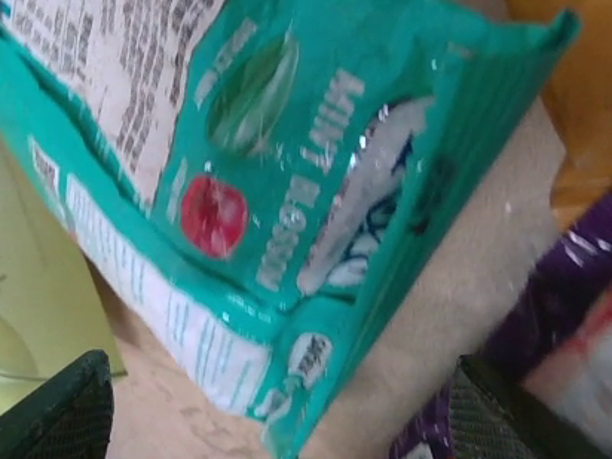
closer to camera (the teal packet near column 253, row 131 vs the surface at column 199, row 409):
teal packet near column 253, row 131
viewer distance to the surface at column 226, row 352 (inches):
4.6
measured depth of the surface at column 58, row 134 (inches):
4.5
more distant: the surface at column 363, row 367 or the surface at column 520, row 181:
surface at column 363, row 367
depth to the surface at column 82, row 382 (inches):
3.3
distance camera to the surface at column 277, row 88 (inches):
2.7
